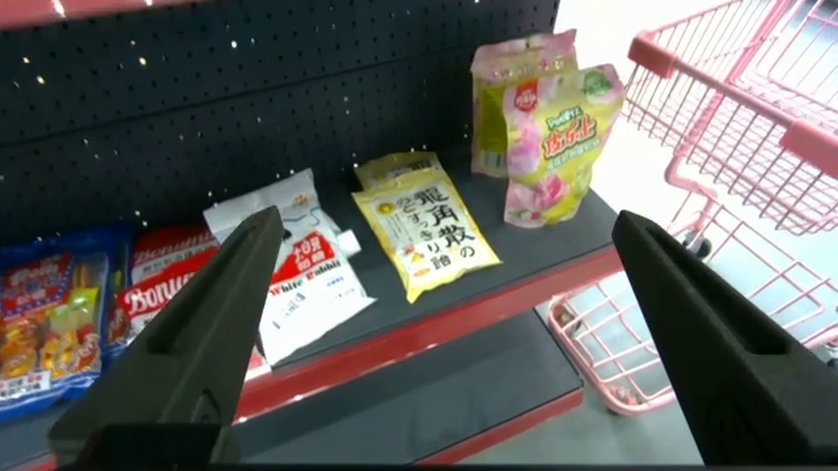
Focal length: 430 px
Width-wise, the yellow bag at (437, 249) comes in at 12.6 cm.
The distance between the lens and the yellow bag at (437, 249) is 54.5 cm.
